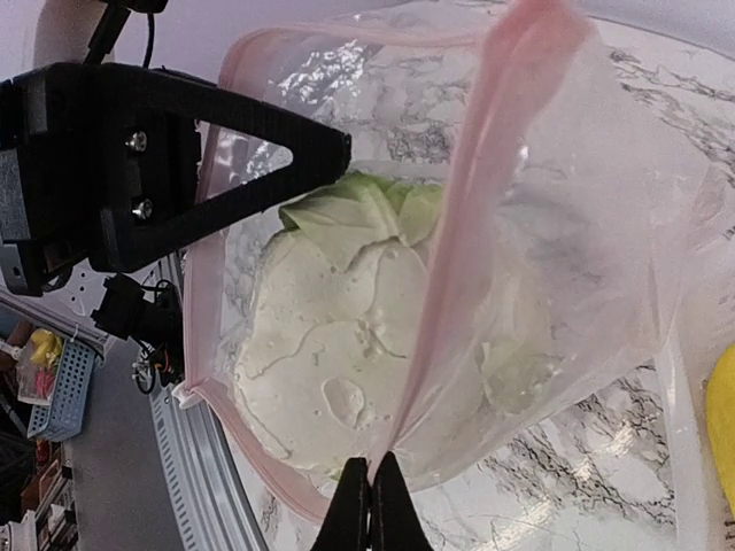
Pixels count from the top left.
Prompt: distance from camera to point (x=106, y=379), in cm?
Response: Its depth is about 68.1 centimeters.

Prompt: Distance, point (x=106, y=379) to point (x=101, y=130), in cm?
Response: ~78.0 centimeters

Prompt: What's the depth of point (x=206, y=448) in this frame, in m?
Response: The depth is 0.426 meters.

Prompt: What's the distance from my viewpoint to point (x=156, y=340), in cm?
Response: 55.0 centimeters.

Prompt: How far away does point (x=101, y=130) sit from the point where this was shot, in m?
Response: Roughly 0.094 meters.

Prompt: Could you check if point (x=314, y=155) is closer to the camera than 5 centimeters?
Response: no

